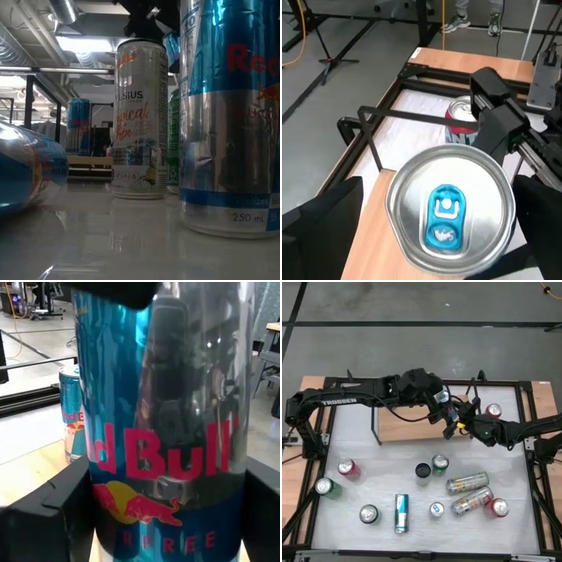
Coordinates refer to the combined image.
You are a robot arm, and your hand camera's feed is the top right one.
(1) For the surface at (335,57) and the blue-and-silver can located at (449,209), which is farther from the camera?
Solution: It would be the surface at (335,57).
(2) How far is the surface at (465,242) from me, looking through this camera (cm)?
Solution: I'd estimate 9.7 cm.
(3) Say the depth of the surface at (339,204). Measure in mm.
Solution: Estimated at 80 mm.
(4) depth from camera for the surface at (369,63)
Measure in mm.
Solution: The surface at (369,63) sits about 2034 mm away.
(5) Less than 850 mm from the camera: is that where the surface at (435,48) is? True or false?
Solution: False
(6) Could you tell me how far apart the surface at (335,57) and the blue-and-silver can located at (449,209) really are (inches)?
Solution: I'd say 90.6 in.
